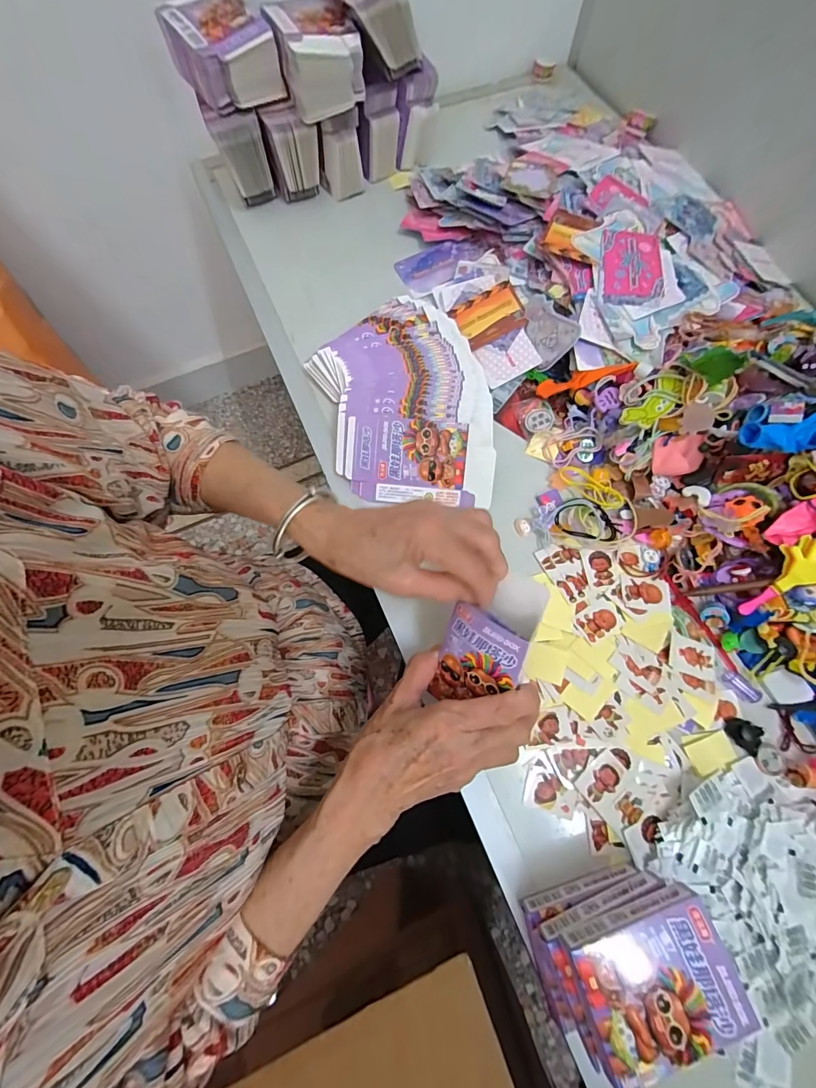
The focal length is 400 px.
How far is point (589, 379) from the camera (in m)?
0.41
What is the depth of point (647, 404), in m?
0.38
